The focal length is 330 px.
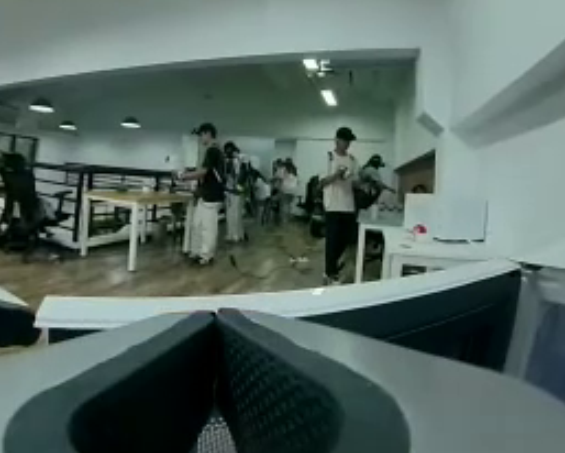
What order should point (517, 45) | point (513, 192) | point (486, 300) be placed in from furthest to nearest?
point (513, 192)
point (517, 45)
point (486, 300)

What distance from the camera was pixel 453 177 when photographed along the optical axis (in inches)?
90.53

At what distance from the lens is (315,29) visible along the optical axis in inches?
94.82

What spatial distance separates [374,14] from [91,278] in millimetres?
3232

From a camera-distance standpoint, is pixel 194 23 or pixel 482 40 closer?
pixel 482 40

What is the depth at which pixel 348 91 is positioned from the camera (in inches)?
178.62

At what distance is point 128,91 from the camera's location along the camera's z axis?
4.350m

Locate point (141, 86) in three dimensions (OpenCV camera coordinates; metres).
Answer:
(-2.079, -2.039, 4.343)

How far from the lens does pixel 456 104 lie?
2017mm

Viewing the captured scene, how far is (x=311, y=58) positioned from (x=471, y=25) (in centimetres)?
137.5

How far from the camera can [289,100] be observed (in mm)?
4546

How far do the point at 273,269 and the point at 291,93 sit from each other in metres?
2.520

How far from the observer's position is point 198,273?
323.2cm

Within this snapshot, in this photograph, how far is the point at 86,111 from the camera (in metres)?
4.382

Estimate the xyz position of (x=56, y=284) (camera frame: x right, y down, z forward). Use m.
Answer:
(-1.774, 0.550, 2.344)

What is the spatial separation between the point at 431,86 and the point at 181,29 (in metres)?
2.293

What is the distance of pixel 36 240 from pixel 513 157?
3.999m

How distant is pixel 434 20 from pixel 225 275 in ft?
9.382

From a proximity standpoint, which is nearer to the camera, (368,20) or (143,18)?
(368,20)

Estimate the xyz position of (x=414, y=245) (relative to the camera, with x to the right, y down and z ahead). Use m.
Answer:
(0.696, 0.113, 1.785)

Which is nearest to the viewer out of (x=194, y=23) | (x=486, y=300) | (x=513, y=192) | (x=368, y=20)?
(x=486, y=300)

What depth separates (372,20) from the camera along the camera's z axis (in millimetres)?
2284

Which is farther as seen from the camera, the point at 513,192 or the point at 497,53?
the point at 513,192
